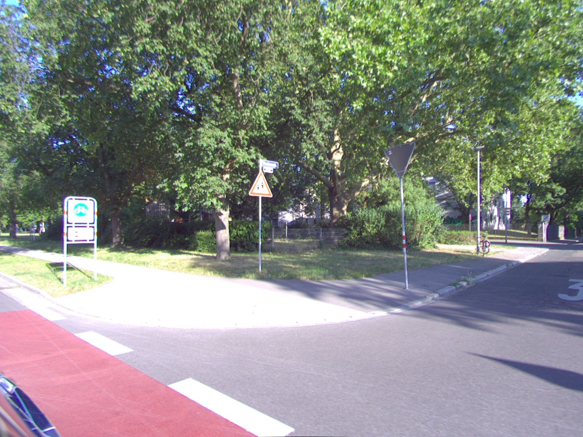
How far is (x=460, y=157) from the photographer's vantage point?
96.8 ft

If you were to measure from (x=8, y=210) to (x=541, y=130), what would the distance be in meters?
50.1

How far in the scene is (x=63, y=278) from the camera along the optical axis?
1071 centimetres

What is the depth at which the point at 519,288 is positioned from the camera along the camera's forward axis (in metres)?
8.81

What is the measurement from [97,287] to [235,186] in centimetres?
551

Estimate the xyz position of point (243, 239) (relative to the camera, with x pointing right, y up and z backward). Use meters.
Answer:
(-2.26, -0.94, -17.15)

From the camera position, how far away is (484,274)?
11448mm

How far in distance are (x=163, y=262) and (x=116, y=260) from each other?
3872 millimetres

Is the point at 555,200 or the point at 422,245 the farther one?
the point at 555,200

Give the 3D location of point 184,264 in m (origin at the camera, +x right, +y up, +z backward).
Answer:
(-3.71, -1.57, -12.80)

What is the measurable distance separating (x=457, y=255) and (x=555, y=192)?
115 ft

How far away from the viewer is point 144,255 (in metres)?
16.5

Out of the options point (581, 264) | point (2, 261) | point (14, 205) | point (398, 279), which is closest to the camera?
point (398, 279)

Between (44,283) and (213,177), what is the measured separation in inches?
217

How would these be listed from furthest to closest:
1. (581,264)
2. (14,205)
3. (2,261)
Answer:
(14,205), (2,261), (581,264)

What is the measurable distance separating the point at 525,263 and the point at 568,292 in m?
8.10

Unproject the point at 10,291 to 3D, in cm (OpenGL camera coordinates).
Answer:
(-732, -184, -981)

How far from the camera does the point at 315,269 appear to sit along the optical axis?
10.7 m

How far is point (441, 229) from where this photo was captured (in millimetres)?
19828

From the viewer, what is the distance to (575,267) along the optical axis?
44.2 feet

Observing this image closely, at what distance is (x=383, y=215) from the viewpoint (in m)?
18.6

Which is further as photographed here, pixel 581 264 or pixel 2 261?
pixel 2 261
